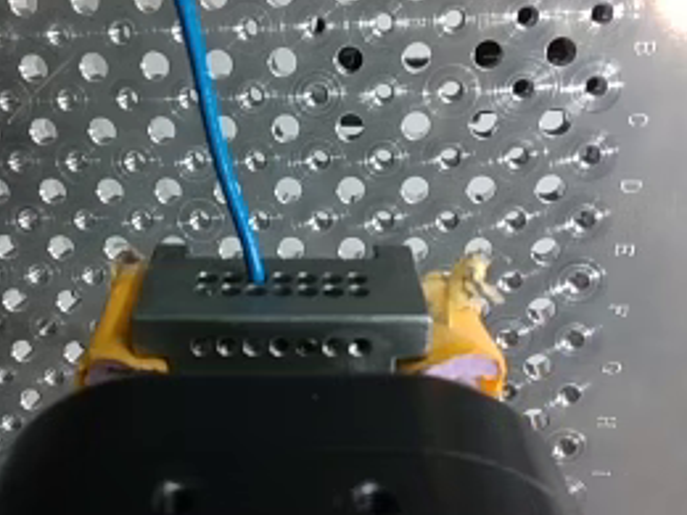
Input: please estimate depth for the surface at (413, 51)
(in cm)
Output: The depth is 23.6cm.
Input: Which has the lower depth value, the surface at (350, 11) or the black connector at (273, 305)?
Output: The black connector at (273, 305) is closer.
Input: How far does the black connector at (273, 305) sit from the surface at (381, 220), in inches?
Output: The distance is about 5.5in.
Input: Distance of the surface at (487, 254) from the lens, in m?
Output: It's roughly 0.256m from the lens.
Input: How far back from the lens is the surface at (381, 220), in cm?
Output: 25.7cm from the camera.
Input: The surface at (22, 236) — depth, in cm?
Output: The camera is 26.6cm from the surface at (22, 236).
